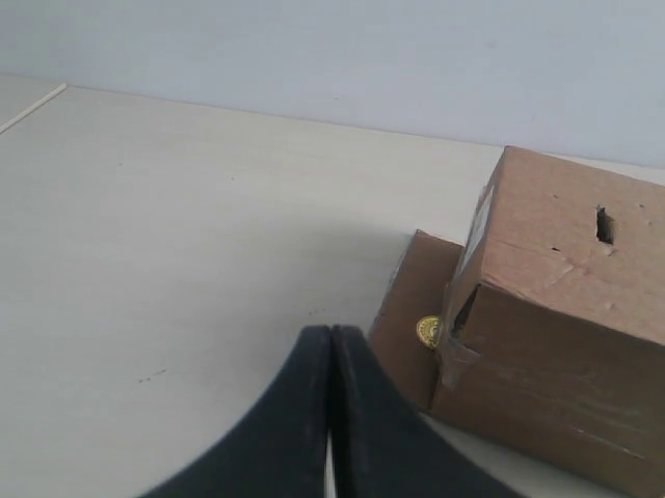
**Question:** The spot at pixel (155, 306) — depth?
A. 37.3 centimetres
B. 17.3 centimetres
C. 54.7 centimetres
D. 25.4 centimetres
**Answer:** A

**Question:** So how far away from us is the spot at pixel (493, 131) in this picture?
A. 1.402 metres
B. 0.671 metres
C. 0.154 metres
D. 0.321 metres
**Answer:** B

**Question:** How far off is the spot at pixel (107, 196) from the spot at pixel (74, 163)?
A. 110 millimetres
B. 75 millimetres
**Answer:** B

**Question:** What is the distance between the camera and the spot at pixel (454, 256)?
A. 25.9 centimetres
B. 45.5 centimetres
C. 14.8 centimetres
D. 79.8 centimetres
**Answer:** B

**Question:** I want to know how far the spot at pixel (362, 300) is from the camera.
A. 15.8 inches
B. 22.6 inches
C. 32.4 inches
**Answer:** A

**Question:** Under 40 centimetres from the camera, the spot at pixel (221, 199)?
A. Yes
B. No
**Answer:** B

